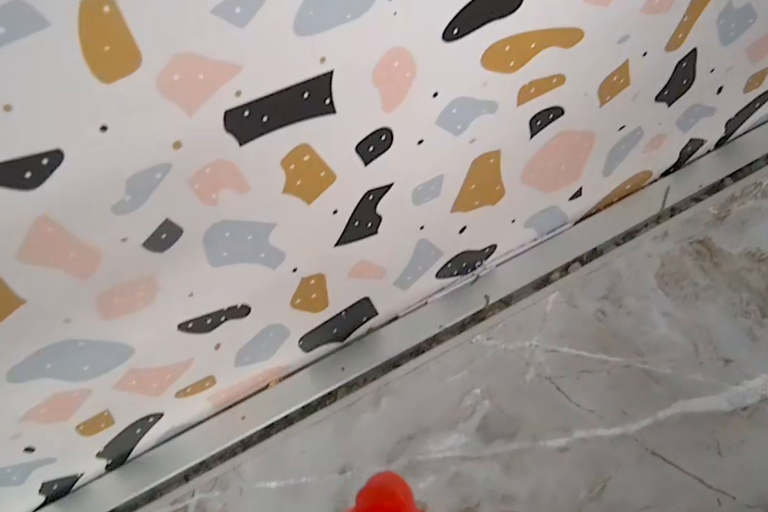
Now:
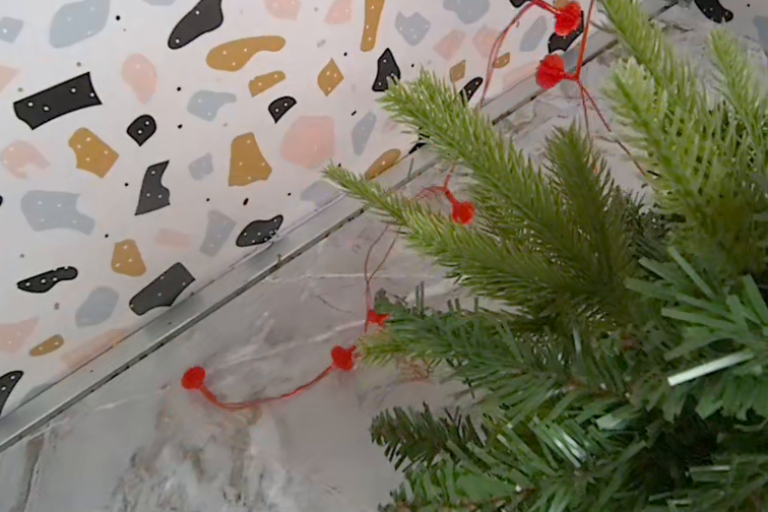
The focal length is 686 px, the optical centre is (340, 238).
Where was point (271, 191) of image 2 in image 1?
[495, 218]
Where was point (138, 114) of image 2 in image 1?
[376, 126]
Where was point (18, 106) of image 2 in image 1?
[230, 115]
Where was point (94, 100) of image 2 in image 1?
[329, 107]
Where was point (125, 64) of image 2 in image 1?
[381, 61]
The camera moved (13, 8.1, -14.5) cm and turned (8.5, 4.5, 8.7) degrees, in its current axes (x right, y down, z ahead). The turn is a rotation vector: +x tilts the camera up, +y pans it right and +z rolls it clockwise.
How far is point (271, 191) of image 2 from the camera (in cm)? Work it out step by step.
Match in image 1: (495, 218)
Lens distortion: small
Corrected for the turn = (495, 218) rotated by (-8.5, -4.5, -8.7) degrees = (443, 300)
Parallax in x = 443 - 271 = 172 px
Pixels from centre = 443 - 340 = 103 px
Depth = (focal length × move right - pixels from centre × move ahead) / parallax = (686 × 13 - 103 × (-14.5)) / 172 = (8918 - (-1493.5)) / 172 = 10411.5 / 172 = 60.5 cm
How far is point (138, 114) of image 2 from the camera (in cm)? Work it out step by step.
Match in image 1: (376, 126)
Lens distortion: small
Corrected for the turn = (376, 126) rotated by (-8.5, -4.5, -8.7) degrees = (313, 228)
Parallax in x = 313 - 138 = 175 px
Pixels from centre = 313 - 340 = -27 px
Depth = (focal length × move right - pixels from centre × move ahead) / parallax = (686 × 13 - (-27) × (-14.5)) / 175 = (8918 - 391.5) / 175 = 8526.5 / 175 = 48.7 cm
